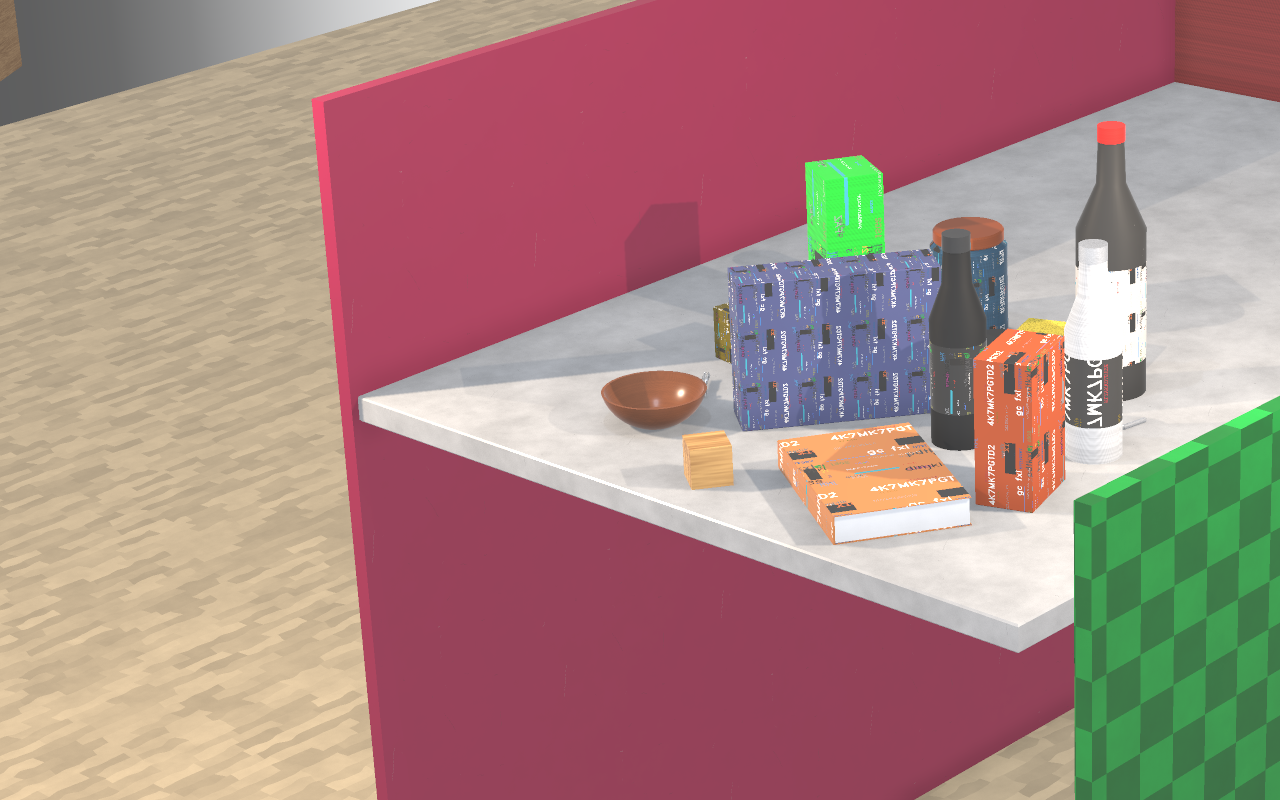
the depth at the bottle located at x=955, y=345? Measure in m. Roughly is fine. about 3.3 metres
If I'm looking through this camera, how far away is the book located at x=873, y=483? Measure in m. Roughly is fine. about 3.2 metres
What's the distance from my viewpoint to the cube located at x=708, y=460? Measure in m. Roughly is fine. about 3.3 metres
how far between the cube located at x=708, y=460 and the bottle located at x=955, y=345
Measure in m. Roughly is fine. about 0.3 metres
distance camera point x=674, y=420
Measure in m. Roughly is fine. about 3.5 metres
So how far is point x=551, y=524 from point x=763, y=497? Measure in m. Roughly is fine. about 0.6 metres
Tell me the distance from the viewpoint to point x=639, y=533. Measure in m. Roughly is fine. about 4.0 metres
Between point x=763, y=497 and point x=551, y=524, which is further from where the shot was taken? point x=551, y=524
